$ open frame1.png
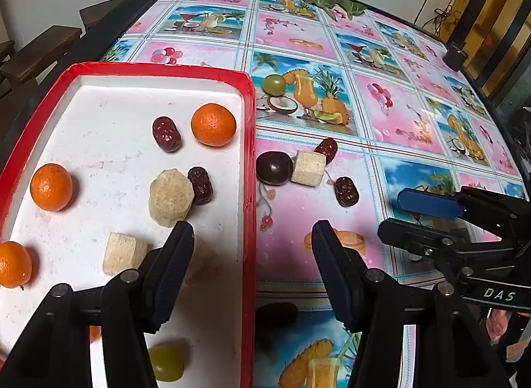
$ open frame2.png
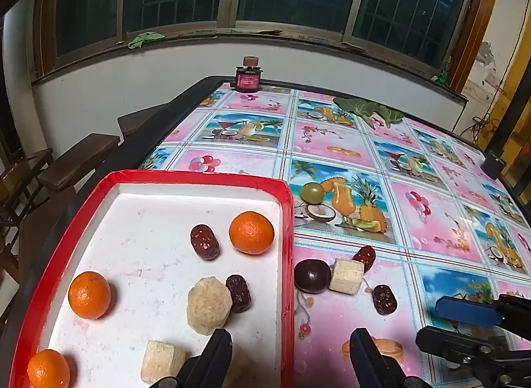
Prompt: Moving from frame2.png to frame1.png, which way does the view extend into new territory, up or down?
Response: down

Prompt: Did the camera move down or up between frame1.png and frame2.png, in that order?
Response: up

